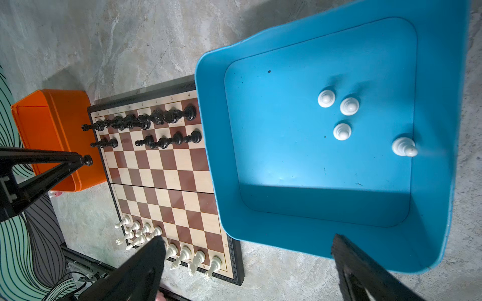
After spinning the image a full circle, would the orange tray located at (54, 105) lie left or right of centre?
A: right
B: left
B
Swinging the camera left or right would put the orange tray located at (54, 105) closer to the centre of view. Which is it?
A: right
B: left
B
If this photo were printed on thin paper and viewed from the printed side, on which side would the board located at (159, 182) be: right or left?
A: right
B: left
B
